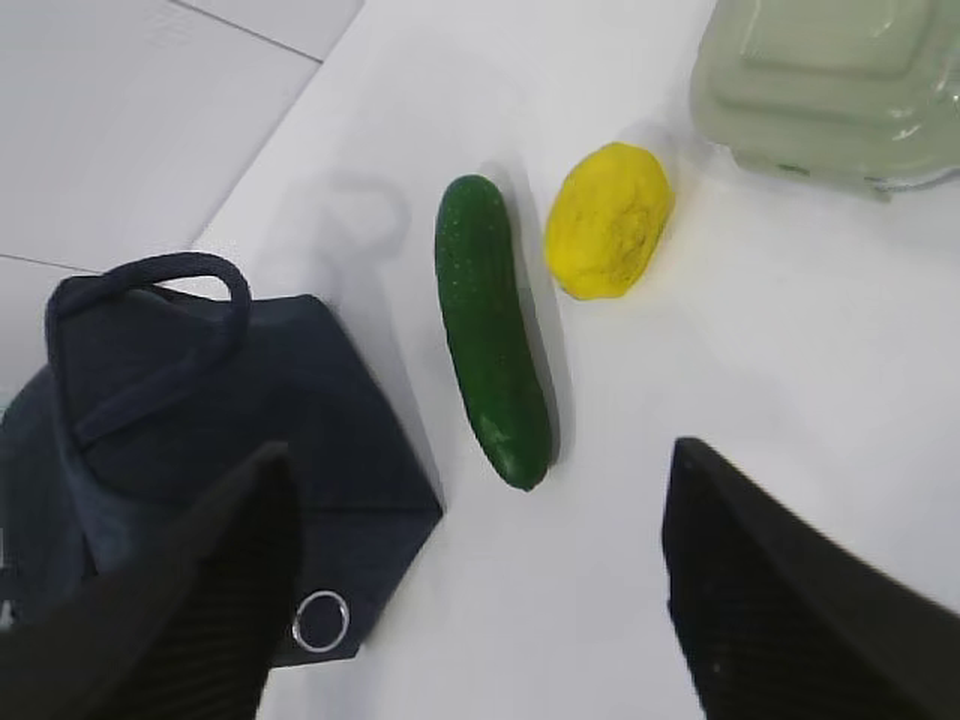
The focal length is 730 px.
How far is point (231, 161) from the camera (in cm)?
72.1
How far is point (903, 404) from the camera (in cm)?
24.1
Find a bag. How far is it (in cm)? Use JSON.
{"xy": [197, 407], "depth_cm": 35.7}
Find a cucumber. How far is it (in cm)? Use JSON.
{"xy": [488, 321], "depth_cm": 35.9}
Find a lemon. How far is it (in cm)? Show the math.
Pixel: (608, 221)
Endpoints: (570, 294), (642, 149)
Apparent span = √((642 − 570)² + (294 − 149)²) = 162 px
True span ≈ 6.7 cm
Distance from the camera = focal length × true span ÷ apparent span = 730 × 6.7 ÷ 162 = 30.2 cm
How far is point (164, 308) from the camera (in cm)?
41.8
